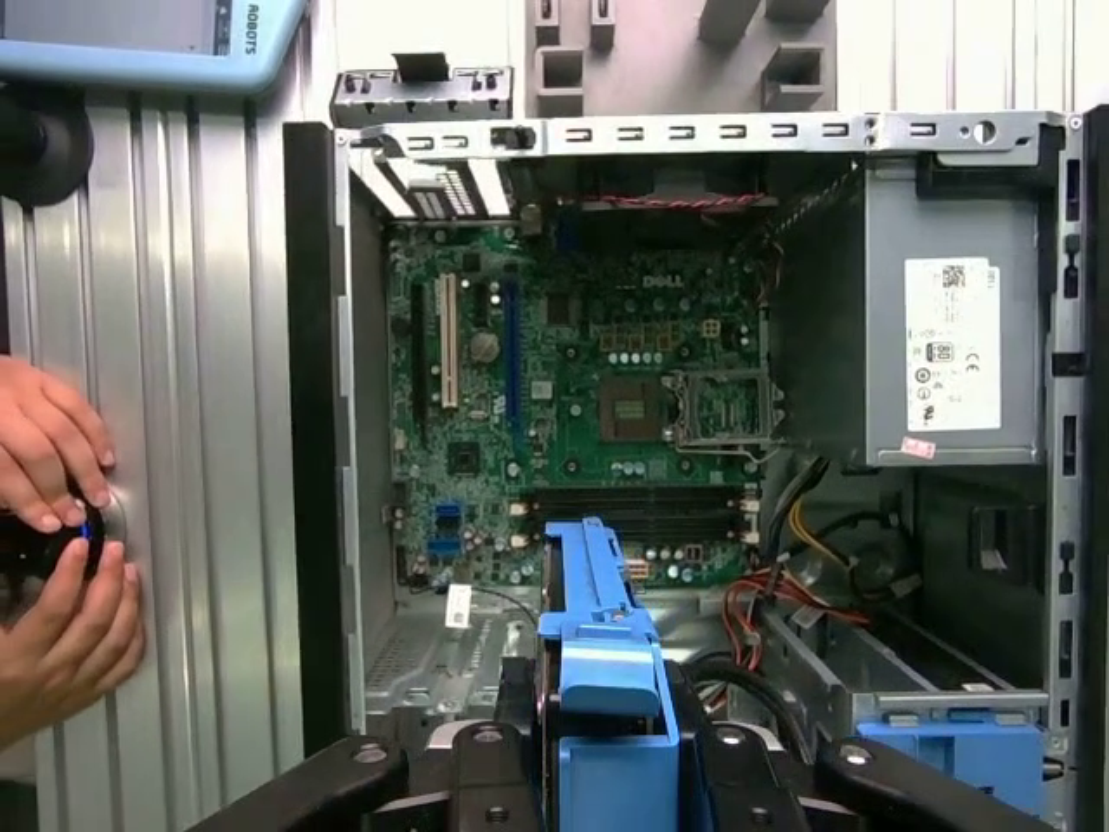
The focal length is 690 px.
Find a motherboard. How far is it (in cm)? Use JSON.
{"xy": [572, 385], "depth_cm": 45.5}
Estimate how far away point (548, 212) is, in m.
0.418
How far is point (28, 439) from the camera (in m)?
0.431
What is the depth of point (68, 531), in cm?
45.0
